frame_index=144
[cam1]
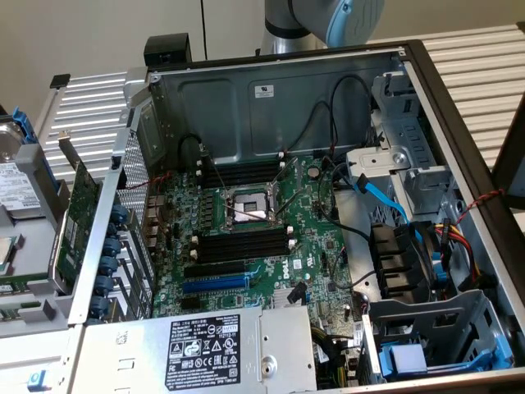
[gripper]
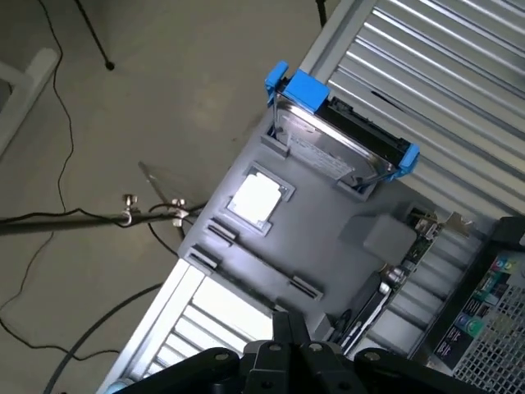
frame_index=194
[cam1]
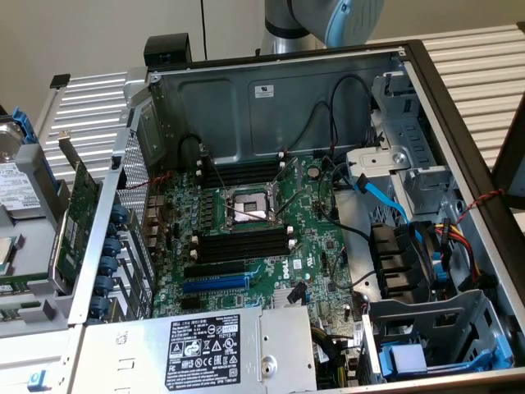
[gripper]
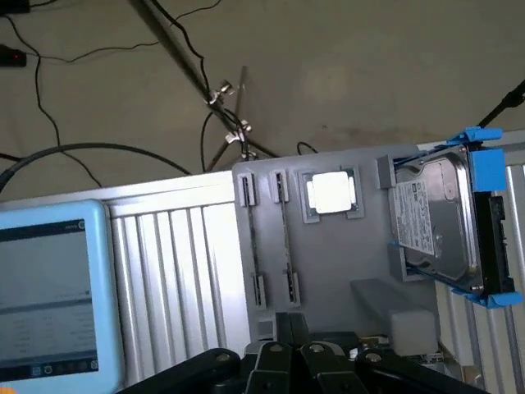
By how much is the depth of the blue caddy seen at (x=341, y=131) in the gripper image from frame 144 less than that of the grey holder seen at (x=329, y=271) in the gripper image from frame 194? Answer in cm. 14
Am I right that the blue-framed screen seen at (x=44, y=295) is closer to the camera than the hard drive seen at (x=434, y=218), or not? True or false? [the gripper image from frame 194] False.
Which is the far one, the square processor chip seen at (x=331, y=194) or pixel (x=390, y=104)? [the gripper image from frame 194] pixel (x=390, y=104)
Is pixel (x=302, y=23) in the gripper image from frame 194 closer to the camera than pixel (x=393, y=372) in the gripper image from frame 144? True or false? False.
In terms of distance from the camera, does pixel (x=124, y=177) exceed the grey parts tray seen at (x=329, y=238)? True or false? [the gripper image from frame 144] True.
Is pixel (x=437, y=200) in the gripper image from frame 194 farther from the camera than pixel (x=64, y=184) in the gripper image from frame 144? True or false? False.
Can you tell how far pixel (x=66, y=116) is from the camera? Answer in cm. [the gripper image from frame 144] 130
